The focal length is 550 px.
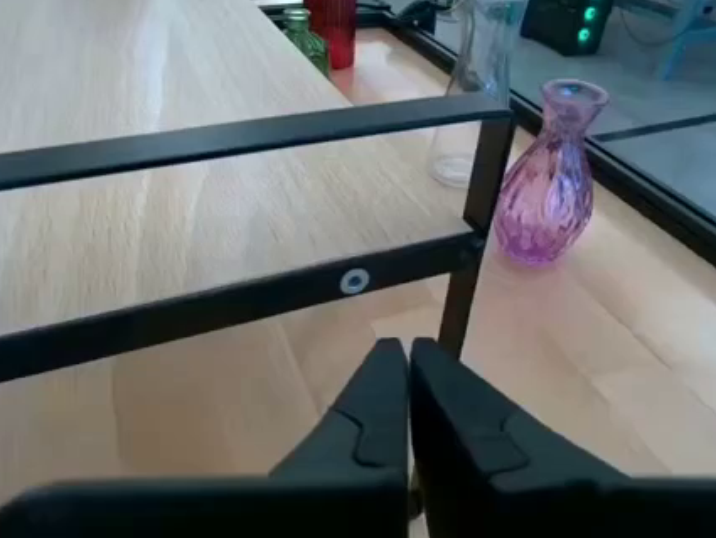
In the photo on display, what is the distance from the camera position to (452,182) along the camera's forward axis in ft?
1.46

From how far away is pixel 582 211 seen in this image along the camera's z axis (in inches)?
13.70

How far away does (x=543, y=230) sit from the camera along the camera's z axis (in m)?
0.35

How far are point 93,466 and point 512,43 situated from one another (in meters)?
0.37

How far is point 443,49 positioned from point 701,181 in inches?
76.68

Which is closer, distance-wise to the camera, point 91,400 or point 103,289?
point 103,289

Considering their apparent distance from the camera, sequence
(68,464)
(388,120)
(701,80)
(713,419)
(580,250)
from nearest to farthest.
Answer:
(388,120)
(68,464)
(713,419)
(580,250)
(701,80)

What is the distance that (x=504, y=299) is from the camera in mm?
343

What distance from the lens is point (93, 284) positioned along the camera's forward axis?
118 millimetres

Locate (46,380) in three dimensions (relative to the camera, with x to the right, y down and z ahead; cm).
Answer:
(-16.0, 5.7, 27.2)

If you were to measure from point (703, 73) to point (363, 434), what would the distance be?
11.773 feet

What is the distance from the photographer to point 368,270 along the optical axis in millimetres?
131

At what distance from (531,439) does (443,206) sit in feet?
0.30

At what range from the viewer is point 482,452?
64 millimetres

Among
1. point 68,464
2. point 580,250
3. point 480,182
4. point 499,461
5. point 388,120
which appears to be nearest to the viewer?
point 499,461

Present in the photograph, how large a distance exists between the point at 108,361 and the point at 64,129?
151mm

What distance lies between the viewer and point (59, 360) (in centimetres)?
11.0

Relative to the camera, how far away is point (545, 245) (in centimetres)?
35.4

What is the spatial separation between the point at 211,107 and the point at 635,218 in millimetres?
350

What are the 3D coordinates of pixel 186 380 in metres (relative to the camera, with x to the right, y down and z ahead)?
(-0.089, 0.058, 0.279)

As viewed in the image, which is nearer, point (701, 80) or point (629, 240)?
point (629, 240)

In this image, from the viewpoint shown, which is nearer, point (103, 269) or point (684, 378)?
point (103, 269)

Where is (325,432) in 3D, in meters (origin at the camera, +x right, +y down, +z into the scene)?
(-0.004, 0.020, 0.067)
